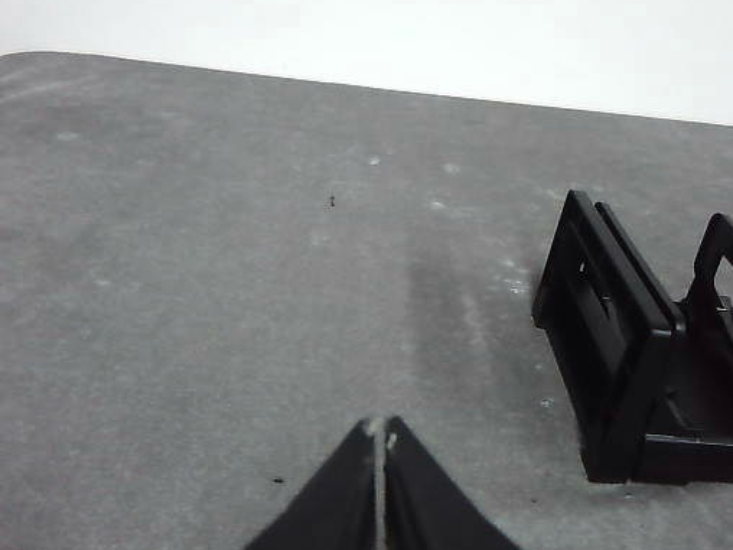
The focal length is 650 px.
(1) depth from camera for the surface at [423, 487]
I need it in millimeters. Format: JSON
Solution: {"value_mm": 94}
(2) Find the depth of the surface at [155, 347]. I need it in millimeters. Format: JSON
Solution: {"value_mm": 313}
(3) Please report the distance between the lens and the surface at [393, 178]. I need it in millimeters. Format: JSON
Solution: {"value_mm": 507}
(4) From the camera, how far is the surface at [315, 488]? I need it in millimeters. Format: JSON
Solution: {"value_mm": 94}
(5) I want to know how far the surface at [348, 402] is from the camera. I need it in millimeters. Format: JSON
Solution: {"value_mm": 293}
(6) Relative to the camera, is the surface at [10, 403] nearer than the surface at [209, 529]? Format: JSON
Solution: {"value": false}
(7) Could you work out the distance between the surface at [10, 403] and the surface at [423, 487]? I need it in millimeters. Format: JSON
Solution: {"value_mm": 240}
(8) How far apart, point to point, are the surface at [393, 178] and the surface at [348, 402]? I need it in millimeters. Format: JSON
Solution: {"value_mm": 253}
